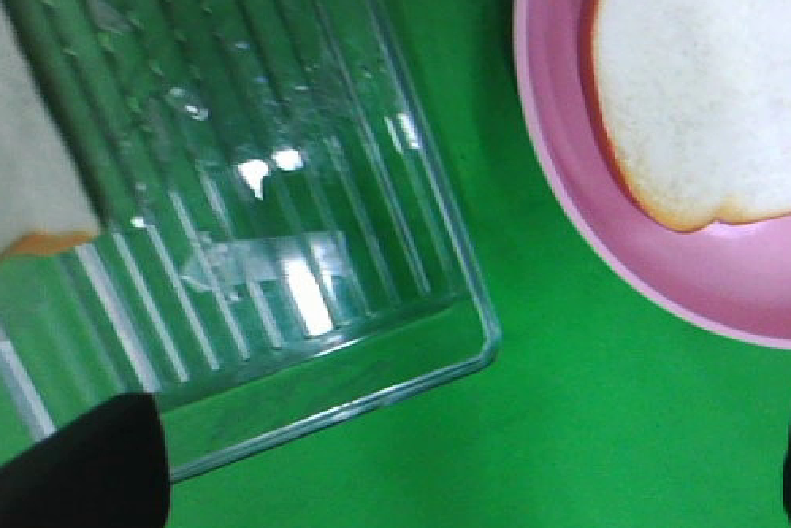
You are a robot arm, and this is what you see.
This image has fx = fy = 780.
How should I move — left/right, up/down — so the gripper aims at the bread slice near <787, 43> in centimeters? Reply in plain English.
Move 10.3 cm right and 4.1 cm up.

Tell me whether the jaws would still fall short of the bread slice near <787, 43> once pushed 23 cm along their axis. Answer yes or no.
No

